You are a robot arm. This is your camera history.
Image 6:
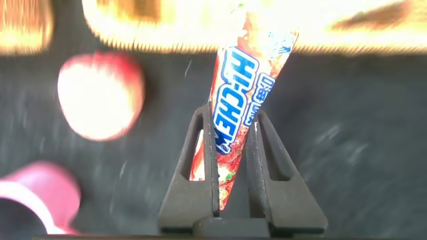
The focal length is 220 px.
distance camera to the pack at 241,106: 10 centimeters
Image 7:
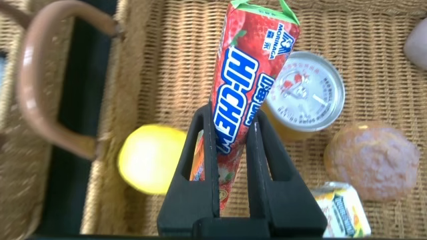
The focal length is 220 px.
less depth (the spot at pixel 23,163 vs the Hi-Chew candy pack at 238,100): The Hi-Chew candy pack at 238,100
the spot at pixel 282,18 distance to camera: 8 centimeters
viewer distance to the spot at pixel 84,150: 16 centimeters
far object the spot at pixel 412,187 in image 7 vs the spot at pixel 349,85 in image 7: The spot at pixel 349,85 in image 7
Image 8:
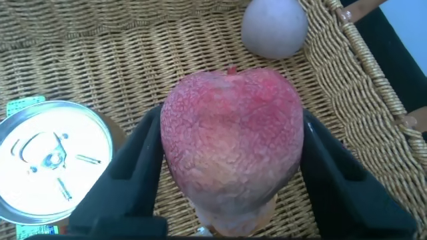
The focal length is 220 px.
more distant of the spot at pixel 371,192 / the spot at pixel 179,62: The spot at pixel 179,62
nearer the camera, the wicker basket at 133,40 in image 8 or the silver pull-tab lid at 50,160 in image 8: The silver pull-tab lid
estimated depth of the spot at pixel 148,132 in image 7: 18 centimeters
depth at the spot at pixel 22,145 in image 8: 10 centimeters
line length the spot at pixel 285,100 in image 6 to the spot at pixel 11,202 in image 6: 34 centimeters
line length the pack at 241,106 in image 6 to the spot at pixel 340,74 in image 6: 16 centimeters
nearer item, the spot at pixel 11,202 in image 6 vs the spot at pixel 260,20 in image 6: The spot at pixel 260,20 in image 6
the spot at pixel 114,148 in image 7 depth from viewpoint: 19 centimeters
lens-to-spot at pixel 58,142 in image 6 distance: 26 centimeters
